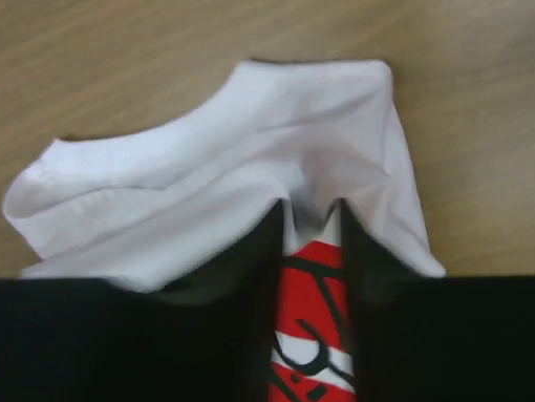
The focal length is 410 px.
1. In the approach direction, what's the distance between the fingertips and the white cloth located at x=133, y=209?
approx. 2.3 in
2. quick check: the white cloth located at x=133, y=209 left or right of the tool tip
left
